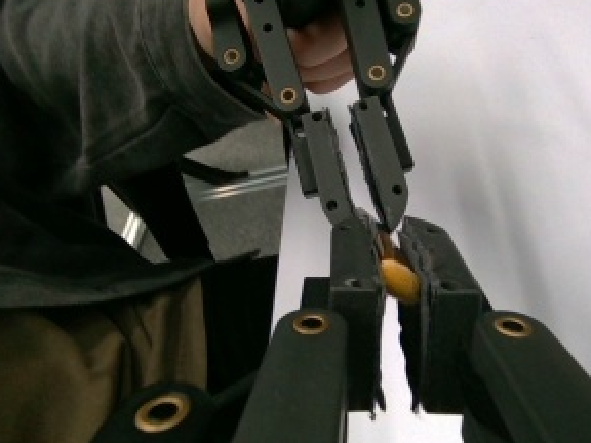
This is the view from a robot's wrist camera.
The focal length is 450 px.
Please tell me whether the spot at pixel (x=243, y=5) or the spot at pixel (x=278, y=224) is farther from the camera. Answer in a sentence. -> It would be the spot at pixel (x=278, y=224).
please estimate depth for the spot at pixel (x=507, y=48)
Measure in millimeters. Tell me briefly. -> About 348 millimetres.
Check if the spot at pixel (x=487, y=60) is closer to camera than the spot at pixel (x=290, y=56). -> no
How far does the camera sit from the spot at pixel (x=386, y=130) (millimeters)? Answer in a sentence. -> It's roughly 141 millimetres from the lens.
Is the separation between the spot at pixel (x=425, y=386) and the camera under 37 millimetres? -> no
